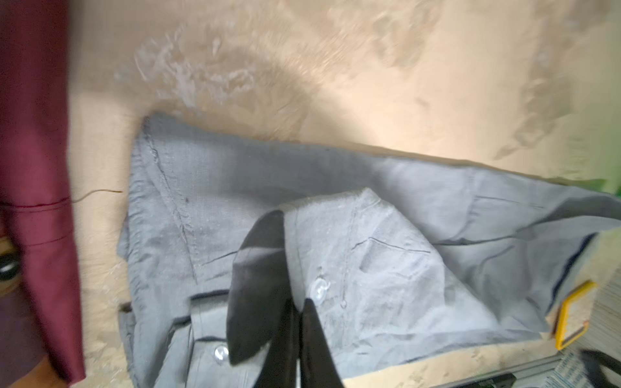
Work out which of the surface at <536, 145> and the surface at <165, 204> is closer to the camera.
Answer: surface at <165, 204>
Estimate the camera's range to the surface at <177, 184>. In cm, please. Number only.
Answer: 15.2
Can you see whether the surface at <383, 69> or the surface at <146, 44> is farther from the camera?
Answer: surface at <383, 69>
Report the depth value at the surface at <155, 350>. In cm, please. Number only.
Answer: 17.7
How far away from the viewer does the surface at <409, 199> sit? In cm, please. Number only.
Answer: 21.2
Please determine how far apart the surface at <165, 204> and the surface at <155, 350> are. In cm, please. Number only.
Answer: 11.8
